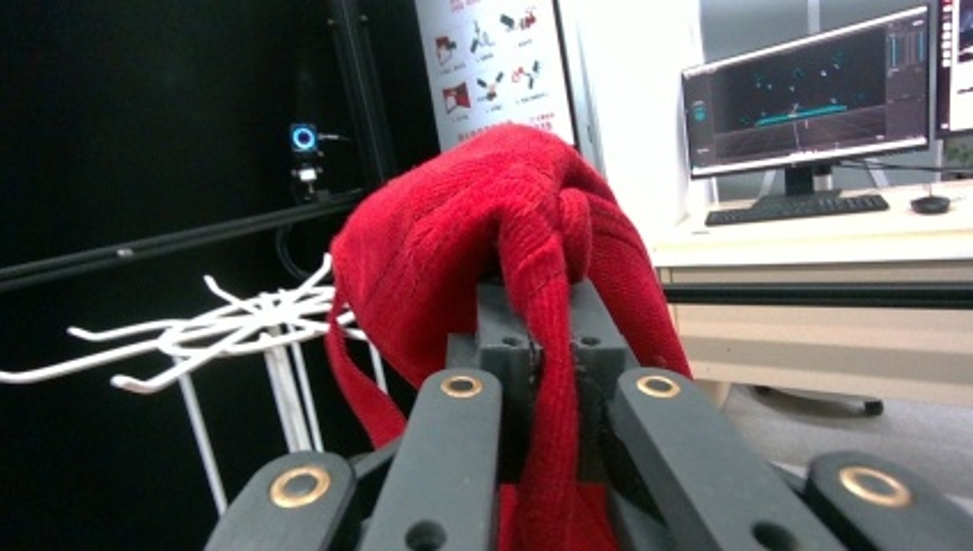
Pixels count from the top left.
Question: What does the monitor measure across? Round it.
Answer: 0.3 metres.

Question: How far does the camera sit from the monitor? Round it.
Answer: 1.3 metres.

